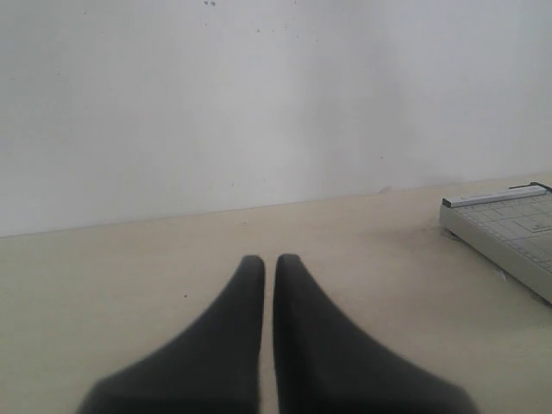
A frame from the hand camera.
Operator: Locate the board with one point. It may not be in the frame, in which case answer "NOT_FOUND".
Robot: (x=508, y=233)
